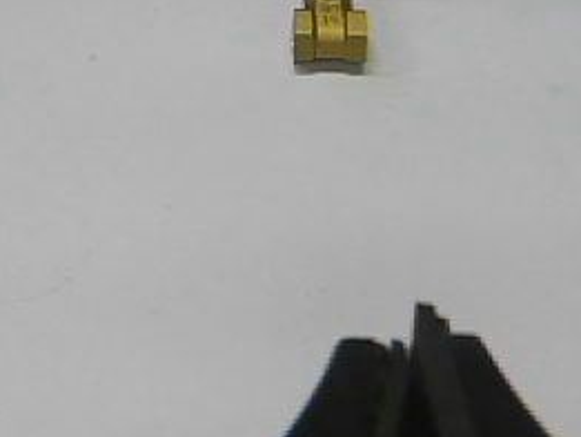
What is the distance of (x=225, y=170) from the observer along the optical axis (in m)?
0.46

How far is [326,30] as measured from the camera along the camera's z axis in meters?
0.49

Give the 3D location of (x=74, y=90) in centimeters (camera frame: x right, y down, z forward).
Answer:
(-9.4, -5.6, 48.8)

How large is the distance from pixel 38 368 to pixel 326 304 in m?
0.10

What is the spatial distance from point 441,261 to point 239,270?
0.08 m

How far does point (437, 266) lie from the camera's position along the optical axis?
42.8 centimetres

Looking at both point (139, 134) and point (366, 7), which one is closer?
point (139, 134)

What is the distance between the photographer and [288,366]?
15.64 inches

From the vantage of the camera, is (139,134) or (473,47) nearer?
(139,134)

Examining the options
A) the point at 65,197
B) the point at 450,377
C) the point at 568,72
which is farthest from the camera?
the point at 568,72

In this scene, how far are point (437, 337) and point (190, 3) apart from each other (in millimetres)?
429

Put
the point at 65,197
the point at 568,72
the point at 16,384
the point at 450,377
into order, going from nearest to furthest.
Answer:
the point at 450,377, the point at 16,384, the point at 65,197, the point at 568,72

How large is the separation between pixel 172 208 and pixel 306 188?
5.4cm

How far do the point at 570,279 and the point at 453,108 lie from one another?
104mm

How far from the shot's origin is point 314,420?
0.10 m

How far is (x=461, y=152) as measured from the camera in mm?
469

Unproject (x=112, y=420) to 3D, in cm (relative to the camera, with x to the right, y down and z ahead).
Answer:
(-5.9, 6.8, 38.3)

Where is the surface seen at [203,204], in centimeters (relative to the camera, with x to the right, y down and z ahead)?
(-3.5, -0.6, 44.6)

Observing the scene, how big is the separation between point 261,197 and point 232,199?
0.01 metres

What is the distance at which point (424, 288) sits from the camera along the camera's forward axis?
1.380 ft

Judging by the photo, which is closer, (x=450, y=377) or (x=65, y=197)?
(x=450, y=377)

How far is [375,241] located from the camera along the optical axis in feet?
1.43

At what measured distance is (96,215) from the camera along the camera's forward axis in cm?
44.2
